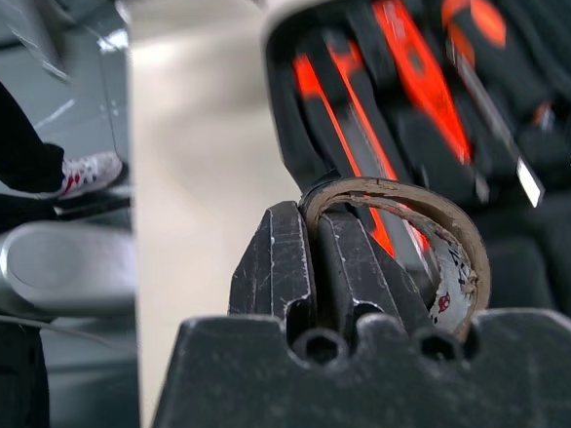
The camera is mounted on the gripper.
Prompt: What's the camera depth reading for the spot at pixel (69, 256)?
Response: It's 0.357m away.

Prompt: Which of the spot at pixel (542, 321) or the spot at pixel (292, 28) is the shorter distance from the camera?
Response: Closer: the spot at pixel (542, 321)

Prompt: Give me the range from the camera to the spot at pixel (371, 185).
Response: It's roughly 0.086m from the lens.

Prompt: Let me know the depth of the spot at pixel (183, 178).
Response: I'd say 0.215m.

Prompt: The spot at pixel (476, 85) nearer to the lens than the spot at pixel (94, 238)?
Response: Yes

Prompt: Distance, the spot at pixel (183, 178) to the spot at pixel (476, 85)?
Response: It comes to 0.160m.

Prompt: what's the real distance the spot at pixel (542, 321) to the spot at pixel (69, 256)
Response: Close to 0.386m.

